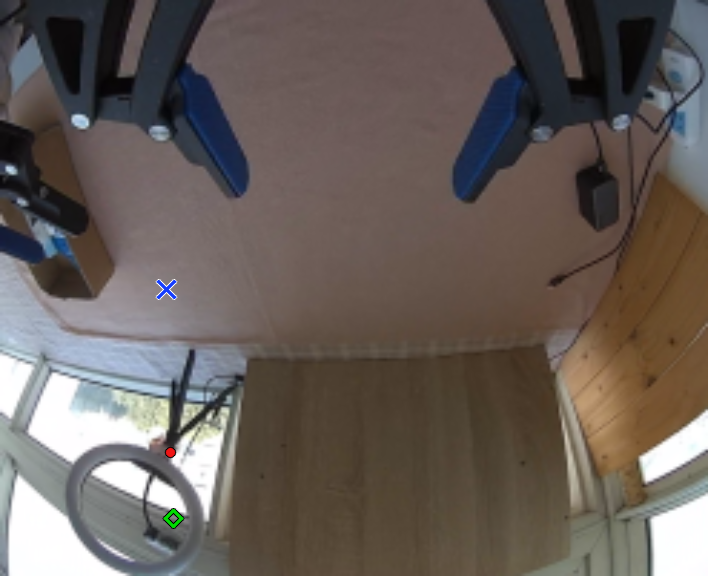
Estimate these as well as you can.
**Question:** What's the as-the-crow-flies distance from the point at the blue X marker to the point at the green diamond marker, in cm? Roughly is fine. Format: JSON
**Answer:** {"value_cm": 42}

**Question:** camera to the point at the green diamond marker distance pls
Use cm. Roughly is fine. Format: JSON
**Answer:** {"value_cm": 37}

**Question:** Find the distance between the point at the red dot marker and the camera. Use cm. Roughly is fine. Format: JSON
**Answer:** {"value_cm": 45}

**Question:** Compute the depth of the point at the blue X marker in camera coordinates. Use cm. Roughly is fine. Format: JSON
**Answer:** {"value_cm": 41}

